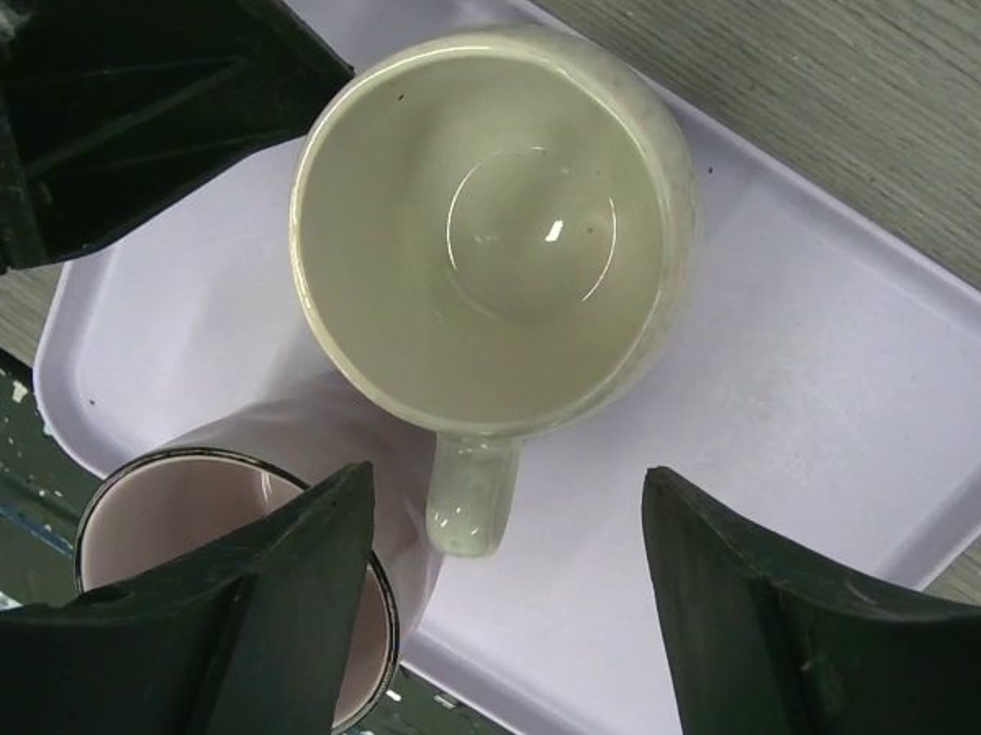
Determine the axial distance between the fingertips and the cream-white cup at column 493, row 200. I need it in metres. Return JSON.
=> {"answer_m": 0.090}
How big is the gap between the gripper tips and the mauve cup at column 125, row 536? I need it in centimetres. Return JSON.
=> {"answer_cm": 10.7}
